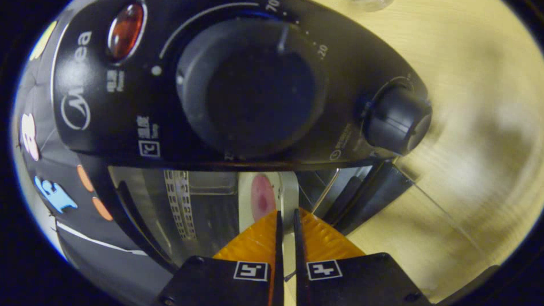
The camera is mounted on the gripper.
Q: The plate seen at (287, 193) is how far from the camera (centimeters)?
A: About 12.5 centimeters from the camera.
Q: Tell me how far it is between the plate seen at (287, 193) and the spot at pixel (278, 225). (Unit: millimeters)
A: They're about 26 millimeters apart.
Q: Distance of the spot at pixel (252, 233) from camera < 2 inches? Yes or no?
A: No
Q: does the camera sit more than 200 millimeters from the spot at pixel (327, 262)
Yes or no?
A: No
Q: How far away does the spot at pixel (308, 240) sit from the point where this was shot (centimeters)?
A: Approximately 9.3 centimeters.
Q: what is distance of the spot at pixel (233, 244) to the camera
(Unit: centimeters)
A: Around 9.0 centimeters.
